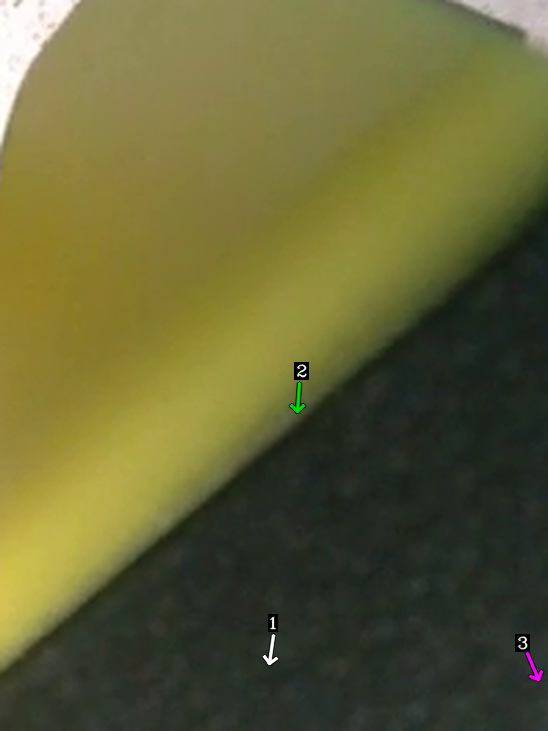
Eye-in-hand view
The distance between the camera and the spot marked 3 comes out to 3 centimetres.
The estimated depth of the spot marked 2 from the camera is 4 centimetres.
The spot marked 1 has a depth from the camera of 3 centimetres.
